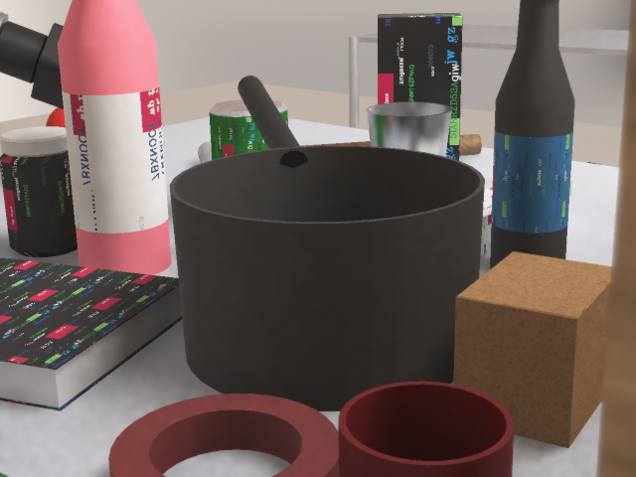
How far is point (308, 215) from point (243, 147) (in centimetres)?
19.1

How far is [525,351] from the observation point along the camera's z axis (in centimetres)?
52.1

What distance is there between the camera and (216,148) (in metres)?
0.917

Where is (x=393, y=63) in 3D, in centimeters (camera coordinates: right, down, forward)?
(7.9, -18.4, 102.7)

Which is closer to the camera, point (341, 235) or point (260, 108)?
point (341, 235)

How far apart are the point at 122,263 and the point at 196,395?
0.734 ft

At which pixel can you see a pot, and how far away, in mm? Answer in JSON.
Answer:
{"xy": [322, 278], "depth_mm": 543}

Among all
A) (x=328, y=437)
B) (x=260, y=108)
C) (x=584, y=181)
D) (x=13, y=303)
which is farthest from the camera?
(x=584, y=181)

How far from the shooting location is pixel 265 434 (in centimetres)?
52.3

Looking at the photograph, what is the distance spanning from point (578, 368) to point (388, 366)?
0.109m

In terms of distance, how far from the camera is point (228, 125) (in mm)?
899

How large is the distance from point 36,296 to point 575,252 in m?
0.443

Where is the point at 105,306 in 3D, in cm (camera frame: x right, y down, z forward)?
(-14.3, 4.6, 66.1)

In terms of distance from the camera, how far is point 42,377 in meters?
0.577

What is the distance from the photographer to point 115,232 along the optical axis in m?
0.779

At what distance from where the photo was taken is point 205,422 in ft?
1.713

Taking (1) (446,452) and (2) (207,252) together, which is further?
(2) (207,252)

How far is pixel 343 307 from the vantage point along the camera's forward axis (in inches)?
21.59
